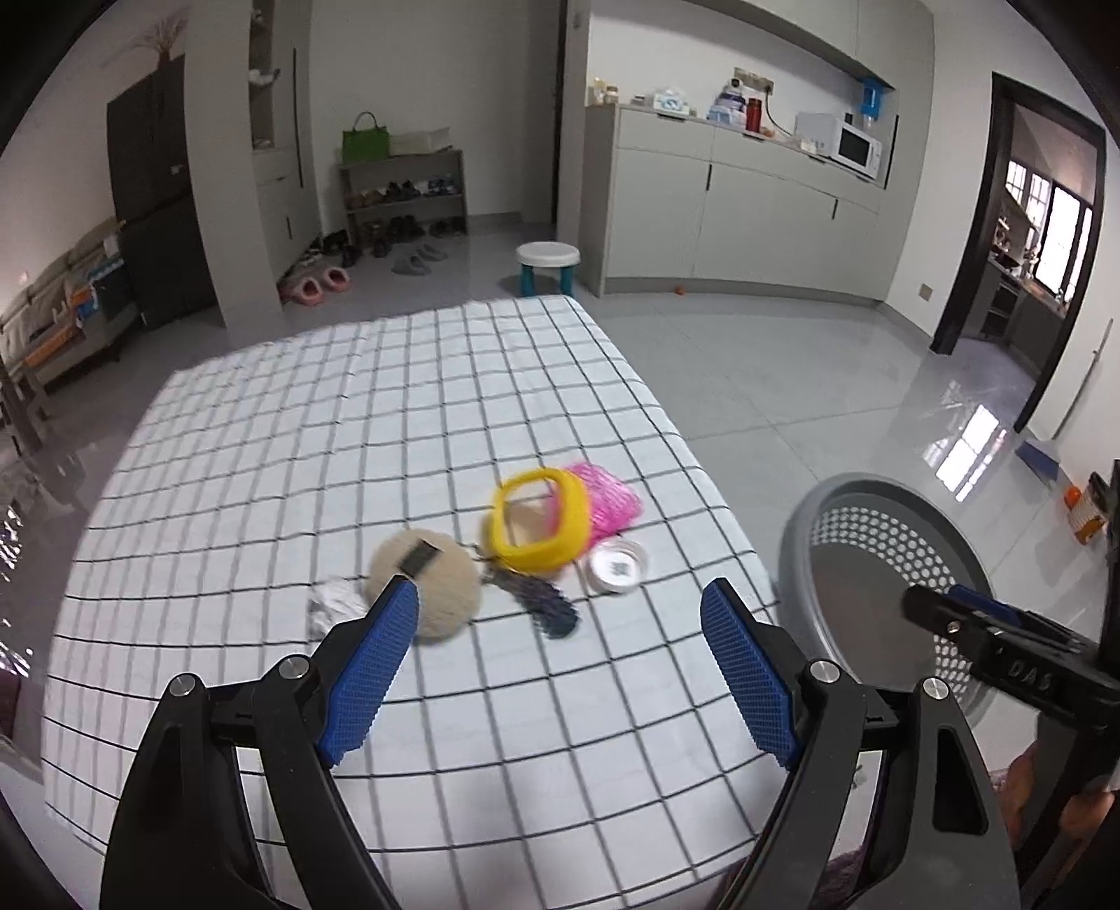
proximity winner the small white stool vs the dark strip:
The dark strip
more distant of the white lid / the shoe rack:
The shoe rack
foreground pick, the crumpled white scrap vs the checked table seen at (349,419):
The crumpled white scrap
